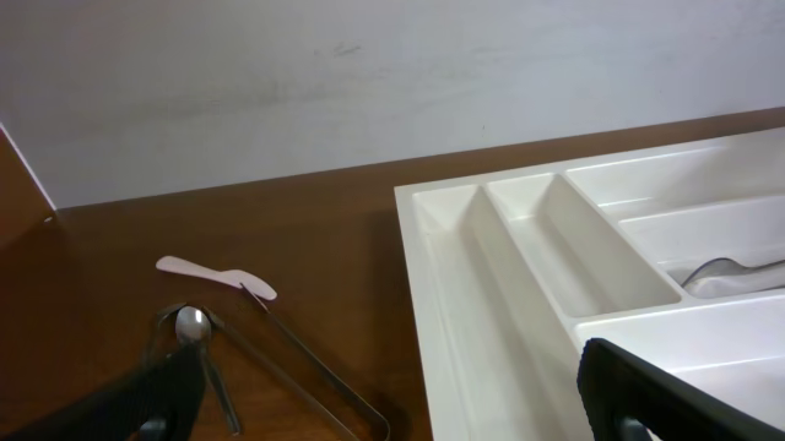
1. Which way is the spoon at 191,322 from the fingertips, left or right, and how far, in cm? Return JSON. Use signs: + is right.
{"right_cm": -17.5}
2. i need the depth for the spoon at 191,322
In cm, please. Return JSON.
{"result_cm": 34.3}
